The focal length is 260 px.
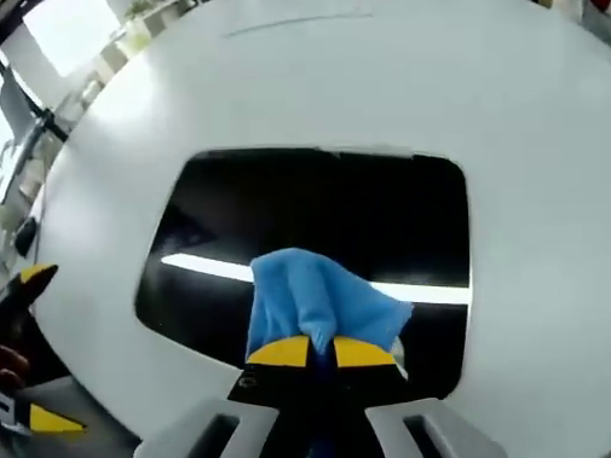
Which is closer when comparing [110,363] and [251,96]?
[110,363]

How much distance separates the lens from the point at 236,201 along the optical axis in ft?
0.589

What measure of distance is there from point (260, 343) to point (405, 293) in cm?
8.2

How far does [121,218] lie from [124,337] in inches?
4.81

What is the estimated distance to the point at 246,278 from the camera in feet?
0.504

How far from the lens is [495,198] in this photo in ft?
0.463

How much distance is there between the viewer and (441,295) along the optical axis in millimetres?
123

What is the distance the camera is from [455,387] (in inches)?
3.94

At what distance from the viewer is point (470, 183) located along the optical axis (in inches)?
5.91

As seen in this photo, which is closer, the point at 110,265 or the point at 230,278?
the point at 230,278

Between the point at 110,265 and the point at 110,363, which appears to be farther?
the point at 110,265

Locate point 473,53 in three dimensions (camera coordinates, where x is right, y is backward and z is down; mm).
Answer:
(211, -211, -220)

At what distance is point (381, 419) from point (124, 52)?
4788 millimetres

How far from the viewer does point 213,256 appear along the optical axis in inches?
6.52

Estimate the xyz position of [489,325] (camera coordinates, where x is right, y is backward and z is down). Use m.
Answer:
(0.107, -0.113, 0.057)

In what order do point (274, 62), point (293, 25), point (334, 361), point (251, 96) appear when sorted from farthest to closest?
point (293, 25)
point (274, 62)
point (251, 96)
point (334, 361)

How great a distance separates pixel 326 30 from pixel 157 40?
2.183 feet

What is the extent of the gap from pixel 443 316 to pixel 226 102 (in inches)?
10.98

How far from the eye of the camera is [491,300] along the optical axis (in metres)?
0.118

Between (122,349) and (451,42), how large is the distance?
0.494 m

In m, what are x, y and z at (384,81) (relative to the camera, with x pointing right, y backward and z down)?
(0.076, -0.209, -0.143)

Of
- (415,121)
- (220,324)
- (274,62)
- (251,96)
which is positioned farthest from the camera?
(274,62)

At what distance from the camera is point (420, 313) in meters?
0.122
